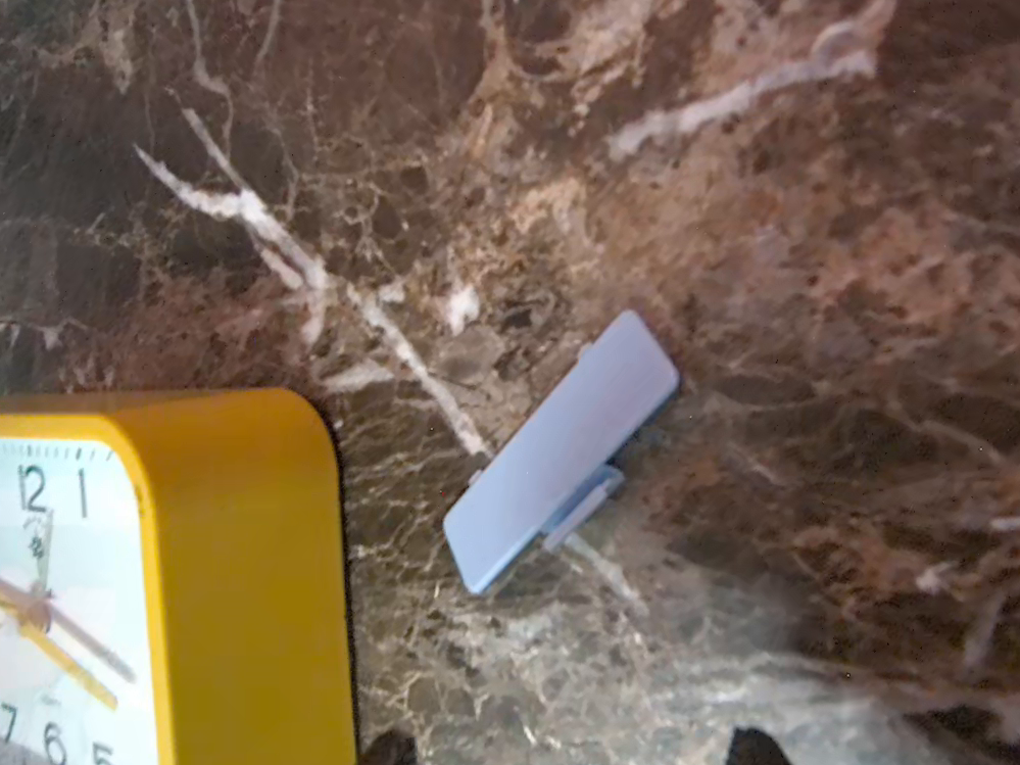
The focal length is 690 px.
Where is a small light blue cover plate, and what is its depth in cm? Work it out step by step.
Position in the image: (548, 470)
Edges: (463, 578), (658, 346)
Size in the image = sqrt((658 - 463)^2 + (578 - 346)^2) = 303 px
True size ≈ 5.7 cm
Depth = focal length * true size / size in the image = 690 * 5.7 / 303 = 13.0 cm
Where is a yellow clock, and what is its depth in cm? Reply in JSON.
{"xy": [99, 546], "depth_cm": 15.0}
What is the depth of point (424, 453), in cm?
14.2
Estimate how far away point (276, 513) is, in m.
0.138
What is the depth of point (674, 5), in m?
0.112
